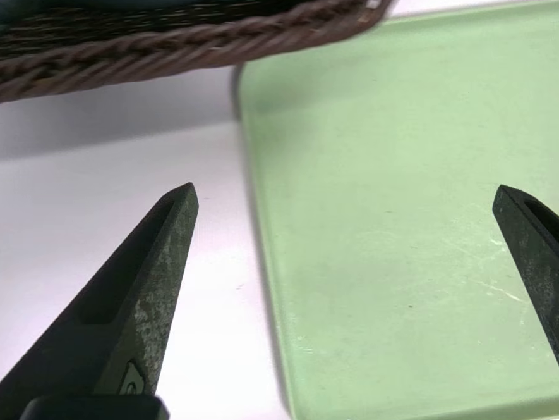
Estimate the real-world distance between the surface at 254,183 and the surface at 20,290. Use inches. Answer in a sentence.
A straight line from the surface at 254,183 to the surface at 20,290 would be 6.7 in long.
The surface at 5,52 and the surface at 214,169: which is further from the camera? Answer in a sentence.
Of the surface at 5,52 and the surface at 214,169, the one farther from the camera is the surface at 214,169.
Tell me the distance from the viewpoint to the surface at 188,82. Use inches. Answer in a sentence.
The depth of the surface at 188,82 is 10.4 in.
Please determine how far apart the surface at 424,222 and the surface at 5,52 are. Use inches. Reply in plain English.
Straight-line distance, the surface at 424,222 to the surface at 5,52: 9.3 in.
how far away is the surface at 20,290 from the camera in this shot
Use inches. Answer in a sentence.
Seen from the camera, the surface at 20,290 lies at a depth of 11.1 in.
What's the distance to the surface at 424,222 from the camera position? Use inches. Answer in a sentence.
From the look of it, the surface at 424,222 is 10.2 in from the camera.
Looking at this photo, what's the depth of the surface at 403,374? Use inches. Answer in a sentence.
Measured from the camera, the surface at 403,374 is 10.5 in away.
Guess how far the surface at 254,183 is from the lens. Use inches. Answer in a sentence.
The depth at the surface at 254,183 is 10.3 in.
